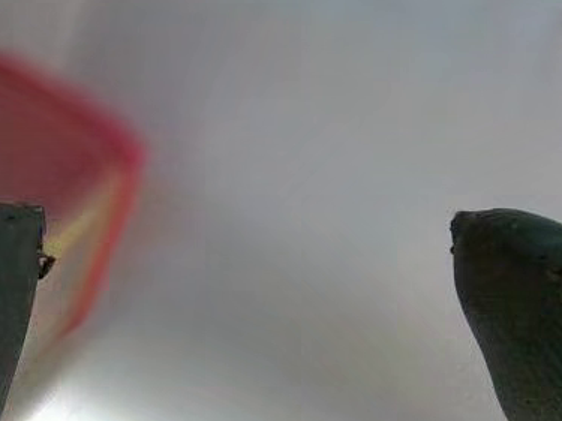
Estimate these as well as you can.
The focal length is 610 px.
Operator: Less than 9 in between the lens and the spot at column 481, row 250? Yes or no?
Robot: yes
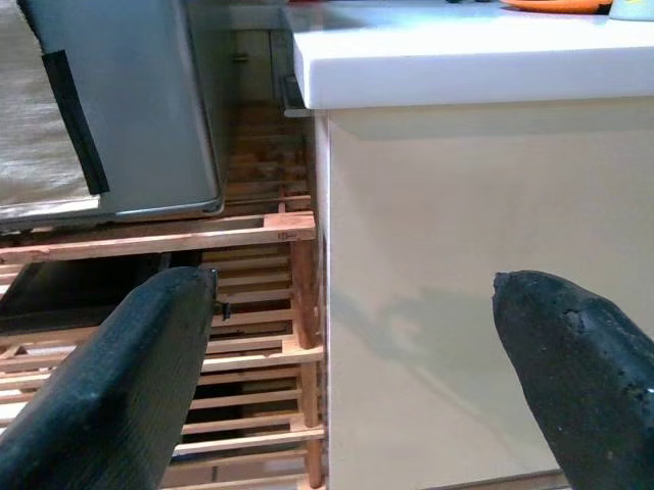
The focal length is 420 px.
Operator: Less than 37 in between the lens and the spot at column 170, row 183? Yes or no?
Robot: yes
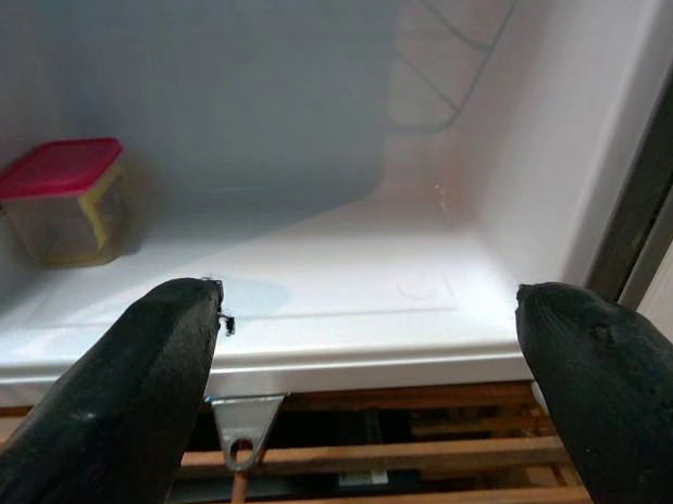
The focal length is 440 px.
Operator: Less than 7 in between the lens and the spot at column 363, row 83? Yes or no?
Robot: no
